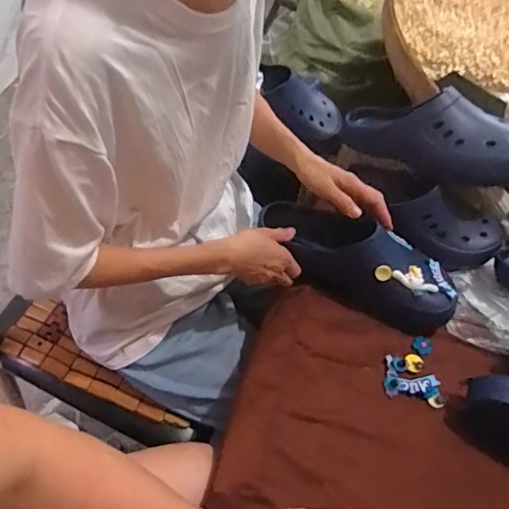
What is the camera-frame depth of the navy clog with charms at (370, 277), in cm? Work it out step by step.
Opposite edges: (262, 209), (455, 312)
Physical size across the line of sight ≈ 30.7 cm
Size in pixels = √((455 - 262)² + (312 - 209)²) = 219 px
Focal length ≈ 490 px
Distance from the camera = focal length × physical size / size in pixels = 490 × 30.7 / 219 = 68.7 cm
